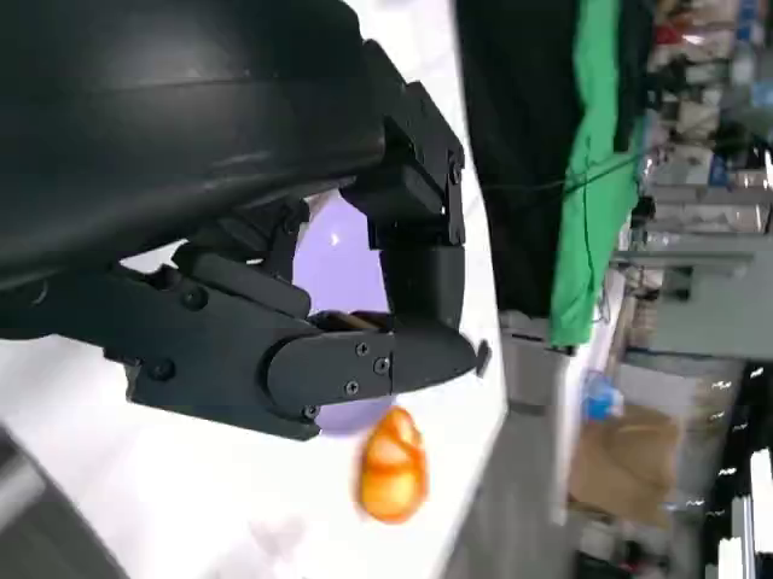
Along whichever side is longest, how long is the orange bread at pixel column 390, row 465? around 10.3cm
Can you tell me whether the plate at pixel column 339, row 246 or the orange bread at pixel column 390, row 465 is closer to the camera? The plate is in front.
